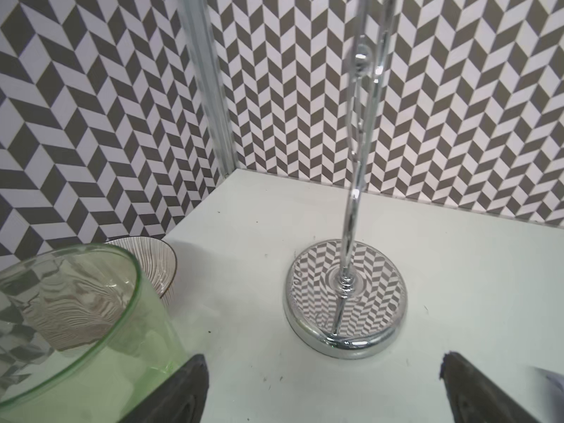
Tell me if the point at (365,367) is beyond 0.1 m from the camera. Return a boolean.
True
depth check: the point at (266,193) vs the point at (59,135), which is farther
The point at (266,193).
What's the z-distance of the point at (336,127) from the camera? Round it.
0.43 m.
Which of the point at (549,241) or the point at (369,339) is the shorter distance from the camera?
The point at (369,339).
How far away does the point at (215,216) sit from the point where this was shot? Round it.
0.42 m.
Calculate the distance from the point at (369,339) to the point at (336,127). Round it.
0.33 m.
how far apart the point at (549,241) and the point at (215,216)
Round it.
0.55 m.
